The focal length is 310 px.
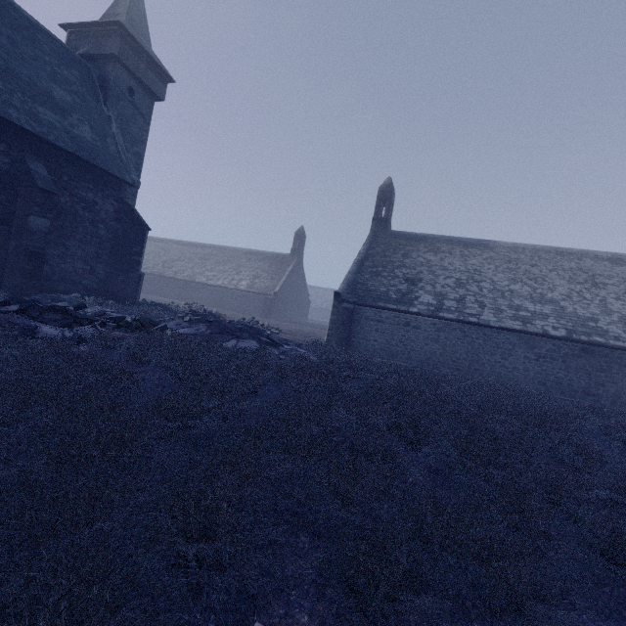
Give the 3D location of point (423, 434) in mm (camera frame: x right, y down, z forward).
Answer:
(1756, 1944, 4996)

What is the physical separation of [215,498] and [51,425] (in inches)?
77.3

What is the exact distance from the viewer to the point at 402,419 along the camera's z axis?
18.1 ft

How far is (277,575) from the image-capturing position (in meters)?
2.06

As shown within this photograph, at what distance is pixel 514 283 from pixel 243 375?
59.6 feet

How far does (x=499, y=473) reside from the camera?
393cm

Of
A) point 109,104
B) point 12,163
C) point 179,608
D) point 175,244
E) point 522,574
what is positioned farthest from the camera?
point 175,244

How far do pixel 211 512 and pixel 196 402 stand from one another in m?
2.38

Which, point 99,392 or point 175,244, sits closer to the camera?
point 99,392

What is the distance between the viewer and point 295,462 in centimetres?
324

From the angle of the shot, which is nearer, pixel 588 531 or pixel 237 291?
pixel 588 531

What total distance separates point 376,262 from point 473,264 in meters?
6.17

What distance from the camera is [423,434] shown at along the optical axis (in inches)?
197

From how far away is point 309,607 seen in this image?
6.81 feet

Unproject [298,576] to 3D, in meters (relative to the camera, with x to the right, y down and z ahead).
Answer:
(-0.10, 1.94, 2.30)

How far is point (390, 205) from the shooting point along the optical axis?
2361cm

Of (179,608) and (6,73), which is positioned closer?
(179,608)

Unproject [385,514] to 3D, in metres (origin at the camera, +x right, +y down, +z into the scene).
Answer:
(0.67, 1.84, 2.86)

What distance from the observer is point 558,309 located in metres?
16.6

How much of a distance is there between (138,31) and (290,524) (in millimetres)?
27117

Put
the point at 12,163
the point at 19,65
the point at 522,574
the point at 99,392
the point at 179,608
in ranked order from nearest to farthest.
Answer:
the point at 179,608 < the point at 522,574 < the point at 99,392 < the point at 12,163 < the point at 19,65

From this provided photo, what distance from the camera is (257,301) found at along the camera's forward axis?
37938 mm

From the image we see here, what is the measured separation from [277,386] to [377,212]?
19775mm
